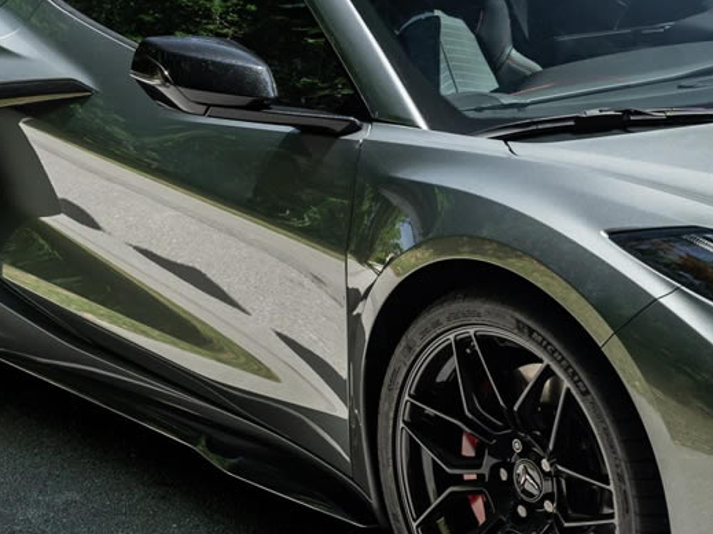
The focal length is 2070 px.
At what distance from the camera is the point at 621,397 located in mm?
3400

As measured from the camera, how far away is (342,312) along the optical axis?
12.9 ft

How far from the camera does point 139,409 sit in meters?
4.62

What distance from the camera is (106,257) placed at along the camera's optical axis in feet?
15.1

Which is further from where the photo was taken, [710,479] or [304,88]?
[304,88]

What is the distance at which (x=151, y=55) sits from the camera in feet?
13.8

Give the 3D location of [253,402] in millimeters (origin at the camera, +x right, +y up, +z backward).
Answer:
(-208, -277, -4284)

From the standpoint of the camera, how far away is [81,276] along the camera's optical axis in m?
4.70

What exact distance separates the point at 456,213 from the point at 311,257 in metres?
0.43

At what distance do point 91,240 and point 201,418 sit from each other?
50 cm

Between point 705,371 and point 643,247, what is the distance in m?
0.29

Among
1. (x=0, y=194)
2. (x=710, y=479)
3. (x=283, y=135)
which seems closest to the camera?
(x=710, y=479)

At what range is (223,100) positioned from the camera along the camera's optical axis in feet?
13.5

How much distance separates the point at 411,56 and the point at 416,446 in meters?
0.80

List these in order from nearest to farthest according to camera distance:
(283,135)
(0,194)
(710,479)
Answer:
(710,479) → (283,135) → (0,194)

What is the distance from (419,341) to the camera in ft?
12.4

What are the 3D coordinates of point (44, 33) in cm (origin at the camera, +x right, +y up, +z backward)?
(-73, 55, -491)

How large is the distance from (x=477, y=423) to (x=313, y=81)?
2.87 feet

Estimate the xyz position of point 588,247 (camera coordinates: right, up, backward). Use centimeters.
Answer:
(39, 3, -347)

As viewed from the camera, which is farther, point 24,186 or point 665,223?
point 24,186

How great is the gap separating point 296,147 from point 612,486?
105 centimetres

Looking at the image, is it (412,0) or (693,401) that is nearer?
(693,401)

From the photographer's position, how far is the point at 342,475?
4.11 metres
